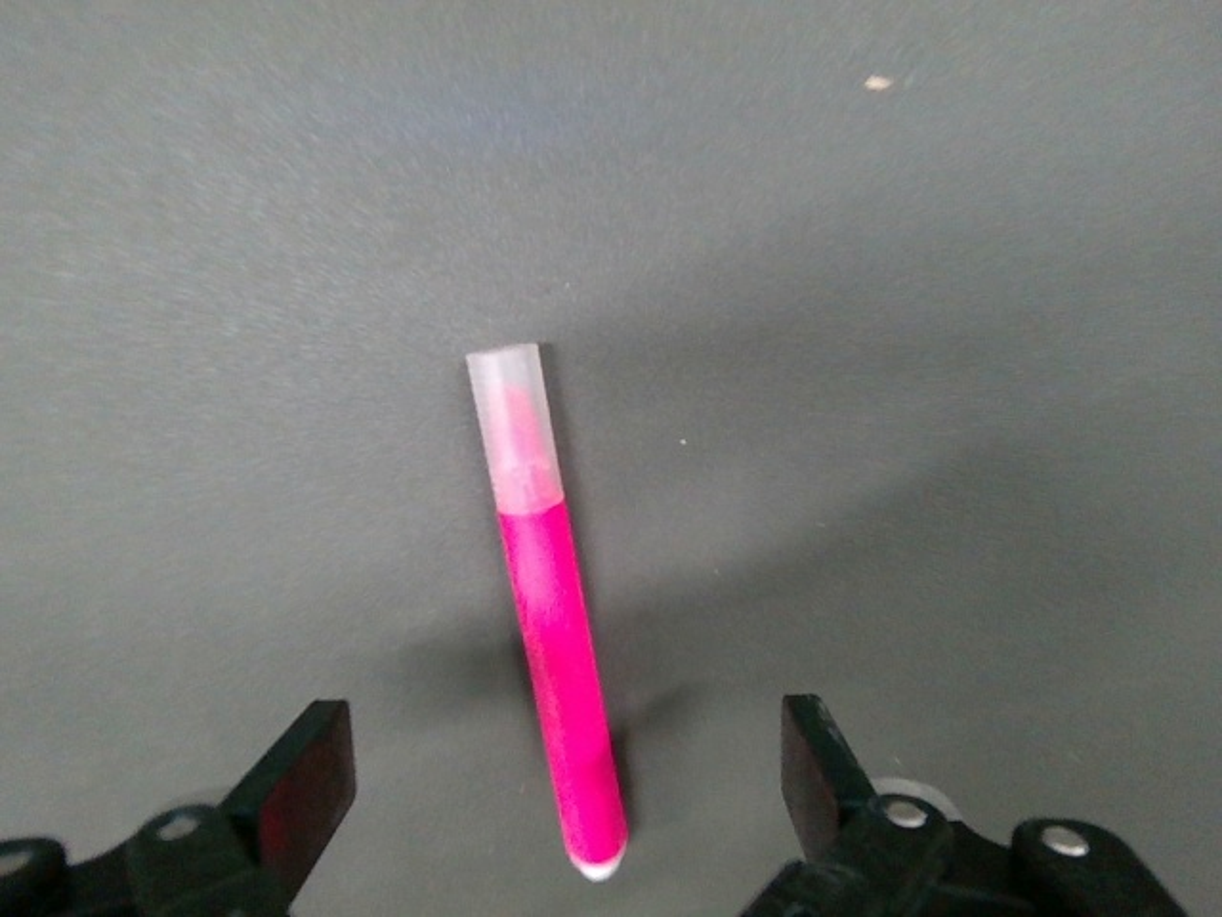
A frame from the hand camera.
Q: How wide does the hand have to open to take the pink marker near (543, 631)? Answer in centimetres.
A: 1.5 centimetres
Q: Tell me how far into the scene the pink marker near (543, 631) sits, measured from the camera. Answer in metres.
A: 0.170 metres
